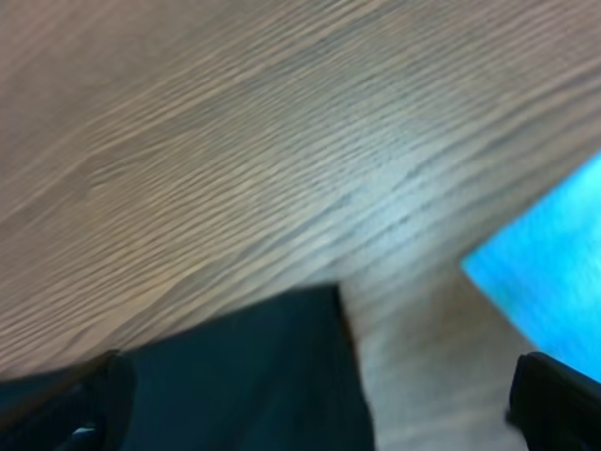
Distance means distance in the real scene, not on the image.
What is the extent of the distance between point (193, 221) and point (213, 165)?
3.6cm

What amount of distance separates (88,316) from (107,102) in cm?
14.2

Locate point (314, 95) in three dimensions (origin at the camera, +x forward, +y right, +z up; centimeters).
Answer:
(23.1, 0.9, 7.4)

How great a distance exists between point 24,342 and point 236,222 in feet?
0.58

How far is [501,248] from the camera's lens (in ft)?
0.64

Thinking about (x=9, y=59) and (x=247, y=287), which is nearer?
(x=247, y=287)

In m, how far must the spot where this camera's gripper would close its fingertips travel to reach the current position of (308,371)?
0.14

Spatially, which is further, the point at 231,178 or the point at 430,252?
the point at 231,178

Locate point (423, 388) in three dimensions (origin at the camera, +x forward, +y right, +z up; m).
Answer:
(0.206, 0.064, -0.084)

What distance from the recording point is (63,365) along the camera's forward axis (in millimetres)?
276

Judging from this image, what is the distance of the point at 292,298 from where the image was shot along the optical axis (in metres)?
0.23

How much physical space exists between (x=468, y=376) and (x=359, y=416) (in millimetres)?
61

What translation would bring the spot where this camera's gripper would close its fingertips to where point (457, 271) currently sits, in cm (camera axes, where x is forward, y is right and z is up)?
(10.8, 7.5, 1.1)

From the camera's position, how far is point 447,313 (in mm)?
204

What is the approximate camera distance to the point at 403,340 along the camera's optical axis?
0.21 m

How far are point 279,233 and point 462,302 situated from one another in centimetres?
10.5

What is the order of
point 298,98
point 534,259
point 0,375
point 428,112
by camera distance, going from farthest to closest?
point 0,375 > point 298,98 > point 428,112 > point 534,259

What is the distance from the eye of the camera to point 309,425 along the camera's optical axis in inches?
8.78

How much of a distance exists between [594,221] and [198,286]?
0.699ft

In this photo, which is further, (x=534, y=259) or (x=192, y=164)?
(x=192, y=164)

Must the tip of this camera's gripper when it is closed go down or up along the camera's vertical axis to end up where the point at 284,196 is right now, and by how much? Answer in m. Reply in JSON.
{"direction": "up", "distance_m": 0.051}

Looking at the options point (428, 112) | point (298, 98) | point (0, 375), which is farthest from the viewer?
point (0, 375)

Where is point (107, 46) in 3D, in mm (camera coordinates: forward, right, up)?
(278, -129, 120)

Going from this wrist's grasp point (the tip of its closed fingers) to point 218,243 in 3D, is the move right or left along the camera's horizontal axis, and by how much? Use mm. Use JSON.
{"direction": "left", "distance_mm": 54}

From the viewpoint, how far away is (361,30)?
22.4 cm

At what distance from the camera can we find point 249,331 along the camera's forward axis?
0.775 ft

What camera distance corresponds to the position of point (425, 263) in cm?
20.8
